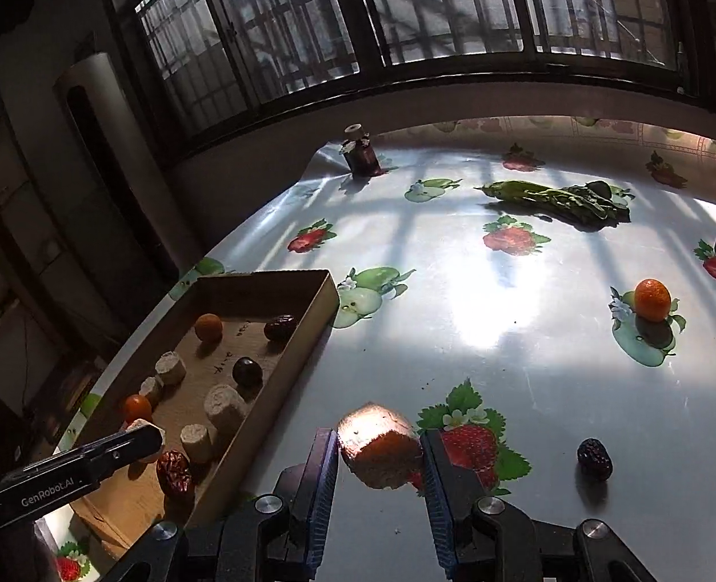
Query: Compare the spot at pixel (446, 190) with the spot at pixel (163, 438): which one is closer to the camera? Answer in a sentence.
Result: It's the spot at pixel (163, 438).
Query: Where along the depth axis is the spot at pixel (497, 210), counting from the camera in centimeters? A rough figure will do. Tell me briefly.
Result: 41 cm, roughly.
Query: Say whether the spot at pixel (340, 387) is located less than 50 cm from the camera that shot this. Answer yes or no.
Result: yes
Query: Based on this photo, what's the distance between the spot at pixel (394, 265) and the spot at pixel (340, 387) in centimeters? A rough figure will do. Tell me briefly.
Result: ~15 cm
